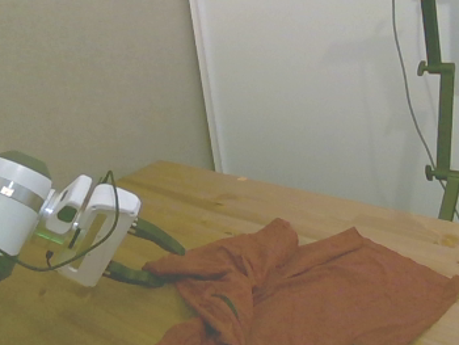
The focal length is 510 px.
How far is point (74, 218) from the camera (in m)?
0.761
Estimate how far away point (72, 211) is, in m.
0.756
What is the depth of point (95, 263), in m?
0.830
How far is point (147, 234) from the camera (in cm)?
80.2
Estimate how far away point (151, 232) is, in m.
0.810
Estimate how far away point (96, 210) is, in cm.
77.2
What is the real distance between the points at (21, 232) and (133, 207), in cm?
16.0
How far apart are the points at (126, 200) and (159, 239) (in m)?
0.089
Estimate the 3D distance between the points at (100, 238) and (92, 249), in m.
0.031
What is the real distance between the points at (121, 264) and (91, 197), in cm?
16.0
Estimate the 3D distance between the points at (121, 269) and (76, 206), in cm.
16.3
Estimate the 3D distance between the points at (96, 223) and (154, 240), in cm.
9.3
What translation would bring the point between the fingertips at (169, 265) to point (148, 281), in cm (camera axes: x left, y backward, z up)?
3.6, -0.5, -2.8
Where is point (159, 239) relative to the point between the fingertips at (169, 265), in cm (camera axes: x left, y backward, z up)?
1.1, 4.1, 5.4
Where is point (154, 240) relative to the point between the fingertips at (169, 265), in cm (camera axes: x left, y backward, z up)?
1.9, 4.3, 5.3
